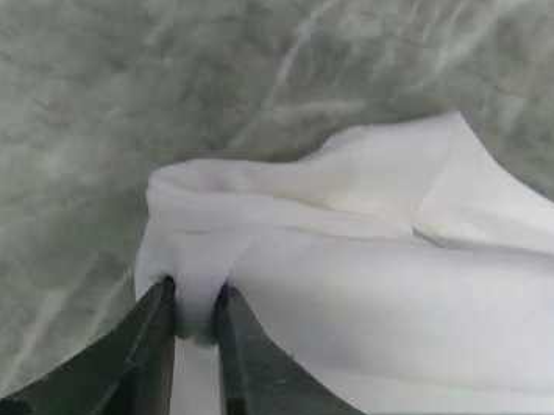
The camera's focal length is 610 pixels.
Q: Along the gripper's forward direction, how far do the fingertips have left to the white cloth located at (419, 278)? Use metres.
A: 0.019 m
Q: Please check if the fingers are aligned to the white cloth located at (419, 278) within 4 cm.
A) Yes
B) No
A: B
